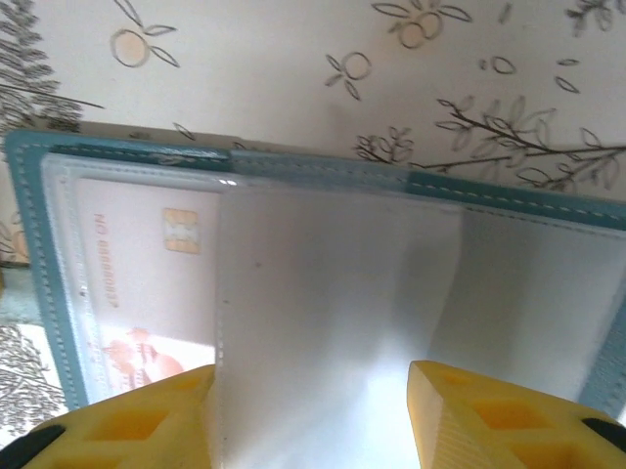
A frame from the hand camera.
Tell me the distance from the viewpoint to the point at column 470, row 157. Measure in metres. No need to be exact. -> 0.09 m
What's the camera depth reading for the point at column 474, row 187? Measure in metres. No need to be exact. -> 0.09 m
Find the depth of the point at column 470, row 209. Measure in metres. No need to be exact. -> 0.09 m
What's the camera depth reading for the point at column 406, row 455? Measure in metres. No need to be exact. -> 0.12 m
What is the depth value of the point at column 421, row 262? Measure in metres. No need to be exact. -> 0.10 m
The point at column 568, row 112 — depth? Measure in metres. No need to be exact. -> 0.08 m
